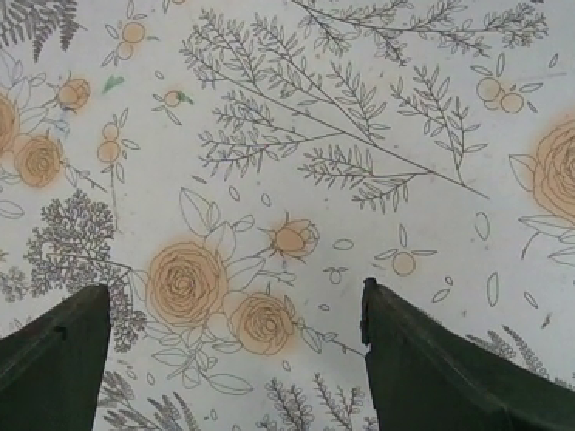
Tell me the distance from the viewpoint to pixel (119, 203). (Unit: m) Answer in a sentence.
In camera coordinates, pixel (119, 203) has a depth of 0.289 metres.
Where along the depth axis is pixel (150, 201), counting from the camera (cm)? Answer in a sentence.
Pixel (150, 201) appears at a camera distance of 28.4 centimetres.
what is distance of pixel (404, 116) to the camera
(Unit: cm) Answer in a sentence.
Measured from the camera, pixel (404, 116) is 25.5 centimetres away.
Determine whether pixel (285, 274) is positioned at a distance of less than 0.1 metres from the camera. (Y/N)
N
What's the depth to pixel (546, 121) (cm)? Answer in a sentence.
From the viewpoint of this photo, pixel (546, 121) is 24.0 centimetres away.
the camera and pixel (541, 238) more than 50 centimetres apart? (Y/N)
N
